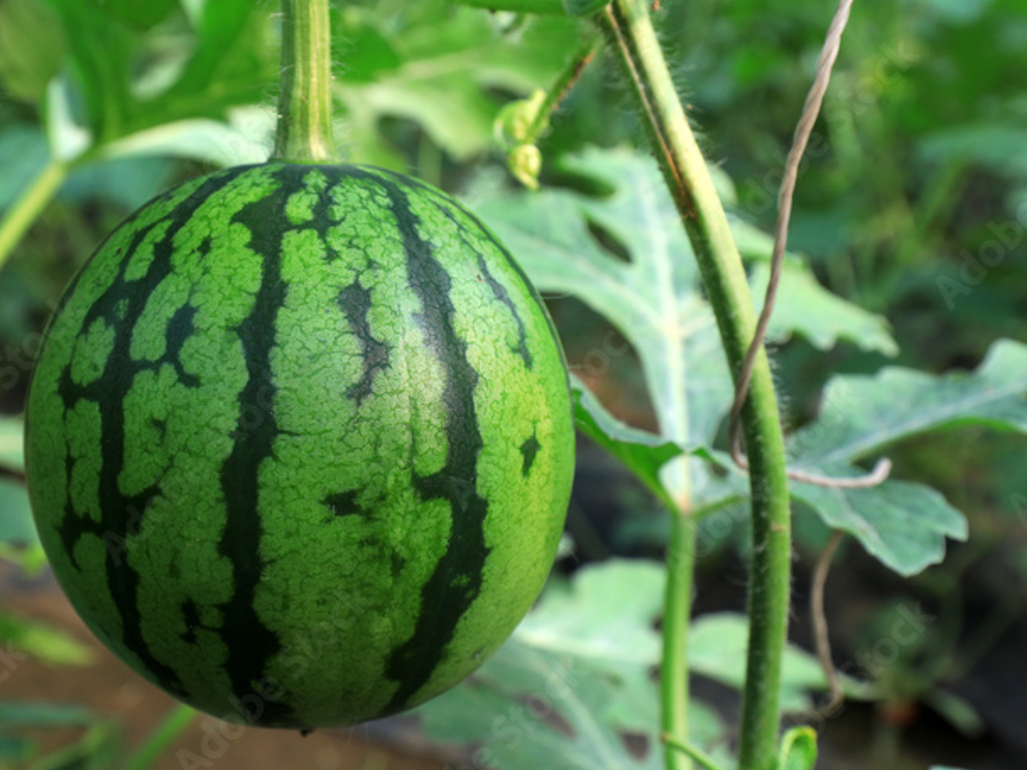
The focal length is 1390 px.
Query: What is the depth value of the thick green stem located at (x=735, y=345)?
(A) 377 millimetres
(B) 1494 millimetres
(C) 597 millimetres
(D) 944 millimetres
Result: A
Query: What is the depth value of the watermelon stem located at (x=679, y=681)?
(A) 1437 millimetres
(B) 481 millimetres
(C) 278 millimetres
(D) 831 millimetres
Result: B
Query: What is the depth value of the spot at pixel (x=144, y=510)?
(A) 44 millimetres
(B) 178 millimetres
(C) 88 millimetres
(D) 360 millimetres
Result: D
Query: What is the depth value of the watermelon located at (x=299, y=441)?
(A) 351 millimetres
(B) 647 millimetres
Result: A
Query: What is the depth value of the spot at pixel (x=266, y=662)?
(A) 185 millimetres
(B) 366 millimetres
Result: B
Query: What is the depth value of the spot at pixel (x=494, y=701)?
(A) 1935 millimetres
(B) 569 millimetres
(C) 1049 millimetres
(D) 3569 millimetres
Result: B
